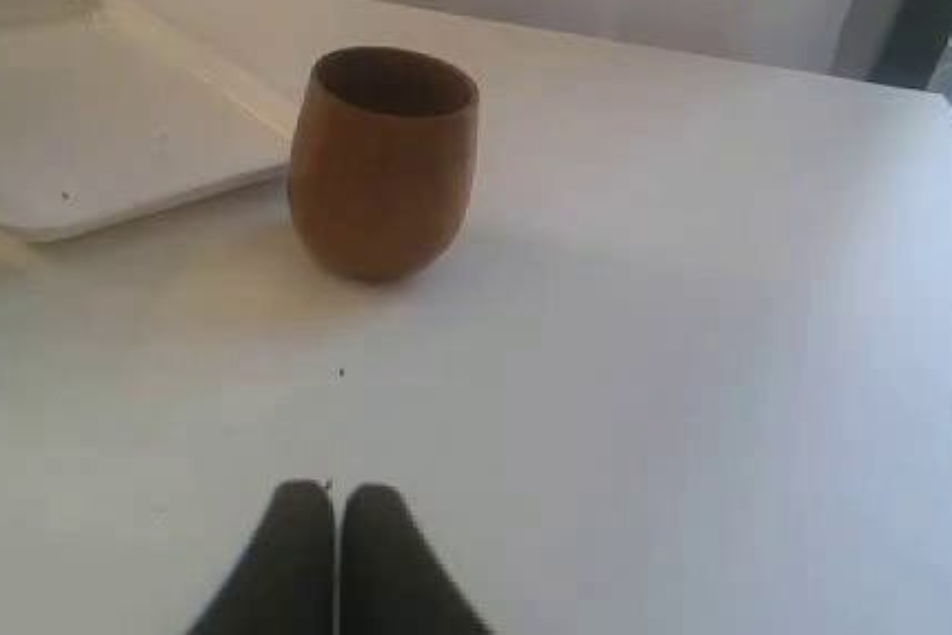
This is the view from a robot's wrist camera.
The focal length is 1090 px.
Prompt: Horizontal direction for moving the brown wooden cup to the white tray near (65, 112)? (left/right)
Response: left

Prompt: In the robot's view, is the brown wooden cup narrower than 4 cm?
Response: no

